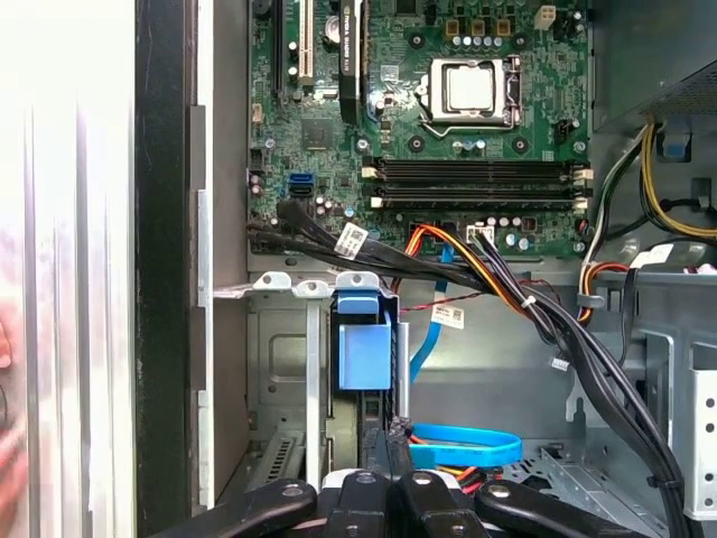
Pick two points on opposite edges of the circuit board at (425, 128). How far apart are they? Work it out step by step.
Real size ≈ 24.2 cm
Edges: (251, 128), (587, 128)
Apparent size = 587 − 251 = 336 px
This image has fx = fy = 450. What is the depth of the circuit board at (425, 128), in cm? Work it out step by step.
Depth = focal length × real size ÷ apparent size = 450 × 24.2 ÷ 336 = 32.4 cm
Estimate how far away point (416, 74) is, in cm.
31.7
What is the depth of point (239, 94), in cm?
30.0
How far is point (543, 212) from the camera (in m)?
0.319
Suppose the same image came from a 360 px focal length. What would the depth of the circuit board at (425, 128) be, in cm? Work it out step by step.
Depth = focal length × real size ÷ apparent size = 360 × 24.2 ÷ 336 = 25.9 cm
